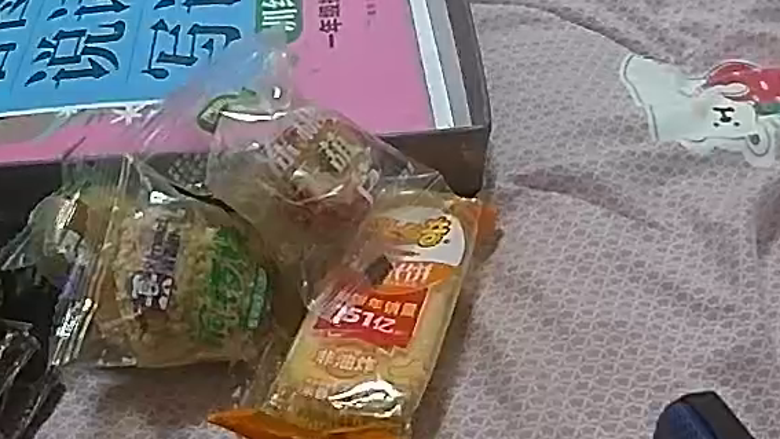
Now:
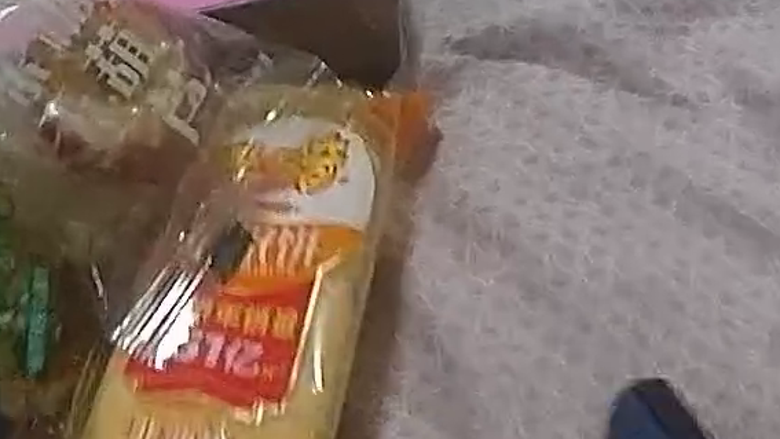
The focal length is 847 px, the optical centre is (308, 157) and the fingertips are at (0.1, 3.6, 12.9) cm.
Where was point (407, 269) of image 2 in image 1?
[475, 305]
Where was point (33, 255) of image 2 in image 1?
[259, 261]
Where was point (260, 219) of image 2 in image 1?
[397, 257]
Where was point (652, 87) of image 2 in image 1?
[637, 215]
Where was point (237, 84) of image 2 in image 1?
[393, 179]
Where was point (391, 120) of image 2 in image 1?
[476, 215]
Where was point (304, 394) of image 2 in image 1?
[417, 350]
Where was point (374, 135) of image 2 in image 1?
[466, 220]
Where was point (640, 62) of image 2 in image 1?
[631, 199]
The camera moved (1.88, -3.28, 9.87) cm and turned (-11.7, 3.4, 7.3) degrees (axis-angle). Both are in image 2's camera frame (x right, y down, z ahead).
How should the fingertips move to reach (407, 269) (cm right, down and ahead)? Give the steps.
In image 1: (475, 305)
Lens distortion: small
Corrected for the turn = (475, 305) rotated by (11.7, -3.4, -7.3) degrees = (428, 112)
Parallax in y = 112 − 269 = -157 px
Pixels from centre = 112 − 157 = -45 px
Depth = (focal length × move down − pixels from centre × move ahead) / parallax = (847 × (-3.28) − (-45) × 9.87) / (-157) = (-2778.16 − (-444.15)) / (-157) = -2334.01 / (-157) = 14.9 cm
Right of the camera = (x − centre x) × depth / focal length = (407 − 308) × 14.9 / 847 = 1.7 cm
Down from the camera = (y − centre y) × depth / focal length = (269 − 157) × 14.9 / 847 = 2.0 cm
Offset = (right, down, depth) − fingertips = (1.7, 2.0, 14.9) − (0.1, 3.6, 12.9) = (1.6, -1.6, 2.0) cm
Is that point where the fingertips would close? no
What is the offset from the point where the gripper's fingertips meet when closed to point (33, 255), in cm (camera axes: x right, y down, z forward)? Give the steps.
In image 1: (259, 261)
Lens distortion: small
Corrected for the turn = (259, 261) rotated by (11.7, -3.4, -7.3) degrees = (211, 96)
Parallax in x = 211 − 33 = 178 px
Pixels from centre = 211 − 308 = -97 px
Depth = (focal length × move right − pixels from centre × move ahead) / parallax = (847 × 1.88 − (-97) × 9.87) / 178 = (1592.36 − (-957.39)) / 178 = 2549.75 / 178 = 14.3 cm
Right of the camera ≈ -4.8 cm
Down from the camera ≈ 1.7 cm
Offset = (right, down, depth) − fingertips = (-4.8, 1.7, 14.3) − (0.1, 3.6, 12.9) = (-4.9, -1.9, 1.4) cm
Is that point where the fingertips would close? no
